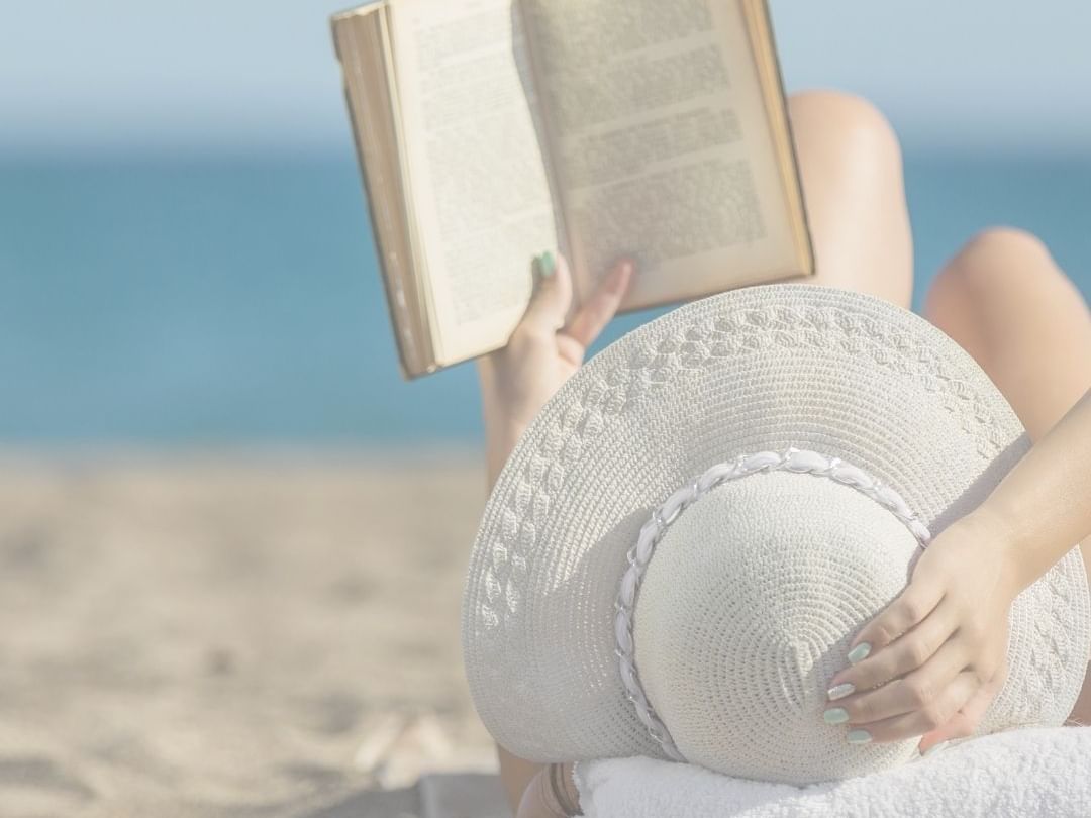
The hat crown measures 0.6 ft across.
